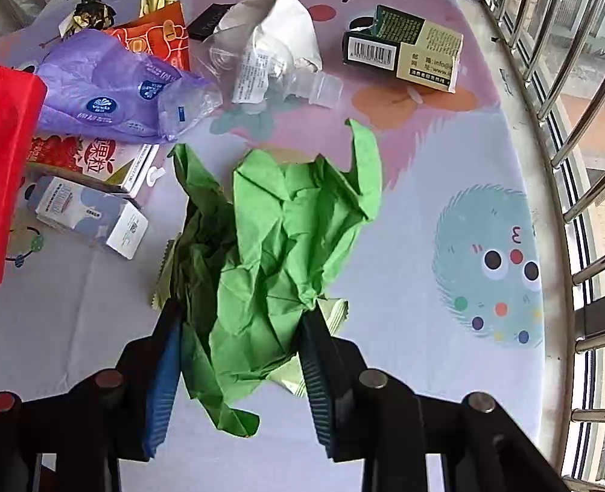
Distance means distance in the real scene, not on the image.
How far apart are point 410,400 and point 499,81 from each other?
2.975 feet

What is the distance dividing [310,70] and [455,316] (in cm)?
21.3

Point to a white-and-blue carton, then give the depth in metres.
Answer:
(90,210), 0.235 metres

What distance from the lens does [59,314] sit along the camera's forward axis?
0.244 metres

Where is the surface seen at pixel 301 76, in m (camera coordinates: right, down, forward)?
(0.003, -0.135, 0.277)

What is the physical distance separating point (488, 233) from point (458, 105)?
11.7 cm

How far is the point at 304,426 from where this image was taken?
0.211 m

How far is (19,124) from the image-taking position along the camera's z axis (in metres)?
0.090

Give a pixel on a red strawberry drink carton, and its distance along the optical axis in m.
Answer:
(96, 156), 0.247 m

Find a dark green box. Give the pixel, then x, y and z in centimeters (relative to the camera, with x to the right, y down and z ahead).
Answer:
(404, 50), at (8.5, -14.8, 25.2)

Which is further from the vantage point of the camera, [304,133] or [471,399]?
[304,133]

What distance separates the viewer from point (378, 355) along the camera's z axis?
223mm

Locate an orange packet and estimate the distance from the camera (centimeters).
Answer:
(157, 38), 28.0 centimeters

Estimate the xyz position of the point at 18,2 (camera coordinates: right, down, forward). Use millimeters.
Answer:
(-1187, -1042, 978)

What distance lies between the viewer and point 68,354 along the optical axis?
0.764ft

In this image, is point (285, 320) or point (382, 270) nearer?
point (285, 320)

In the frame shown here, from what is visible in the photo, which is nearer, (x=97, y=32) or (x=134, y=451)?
(x=134, y=451)

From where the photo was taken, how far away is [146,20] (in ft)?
0.923

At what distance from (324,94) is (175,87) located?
119 millimetres

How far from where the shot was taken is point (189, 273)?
0.101 meters

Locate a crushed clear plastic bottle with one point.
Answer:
[271,65]

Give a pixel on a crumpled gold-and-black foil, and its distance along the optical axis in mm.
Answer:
(90,11), 329 mm

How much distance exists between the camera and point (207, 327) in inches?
3.76
